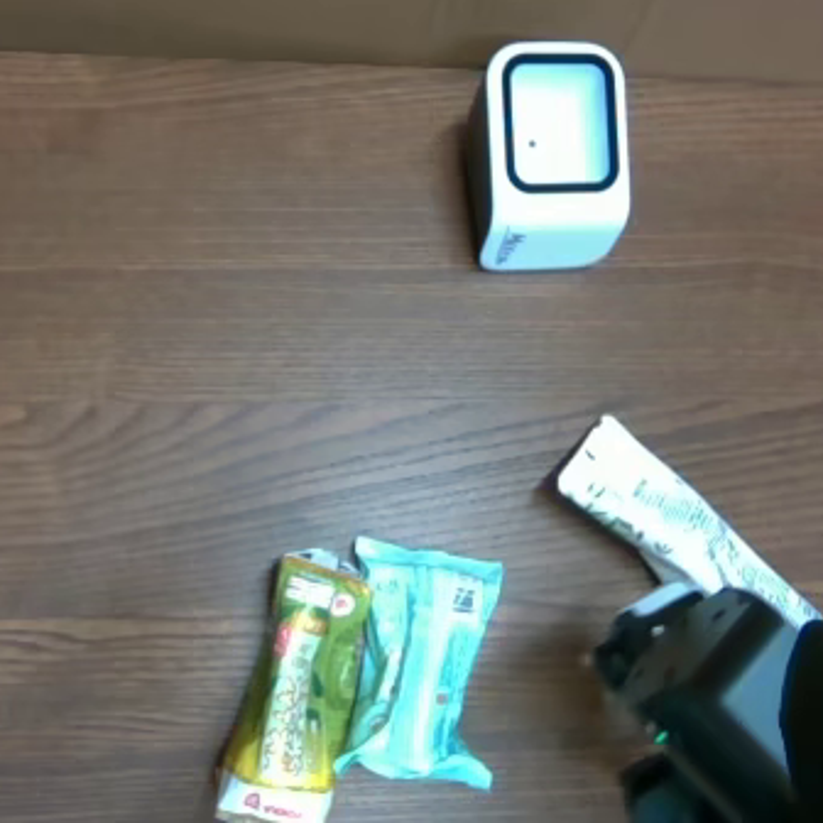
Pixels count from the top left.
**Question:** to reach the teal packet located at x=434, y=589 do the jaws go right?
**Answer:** Yes.

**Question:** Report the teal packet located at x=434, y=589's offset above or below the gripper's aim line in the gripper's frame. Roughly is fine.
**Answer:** Down 23cm.

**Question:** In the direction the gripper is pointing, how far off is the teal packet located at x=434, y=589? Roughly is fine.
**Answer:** 28cm.

